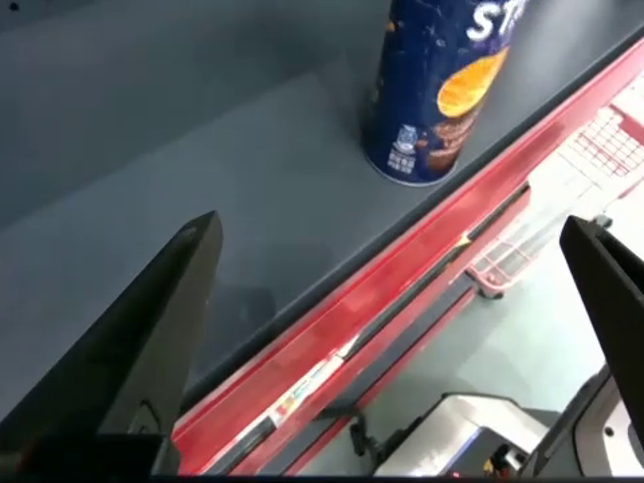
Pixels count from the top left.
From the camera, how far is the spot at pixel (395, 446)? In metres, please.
Roughly 0.996 m.
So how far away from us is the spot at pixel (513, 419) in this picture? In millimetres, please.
Roughly 971 mm from the viewpoint.
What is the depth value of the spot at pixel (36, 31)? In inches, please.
Approximately 13.1 in.
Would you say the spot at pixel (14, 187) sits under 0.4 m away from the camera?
yes
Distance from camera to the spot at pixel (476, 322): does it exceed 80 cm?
yes
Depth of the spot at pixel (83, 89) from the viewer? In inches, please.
About 12.2 in from the camera.
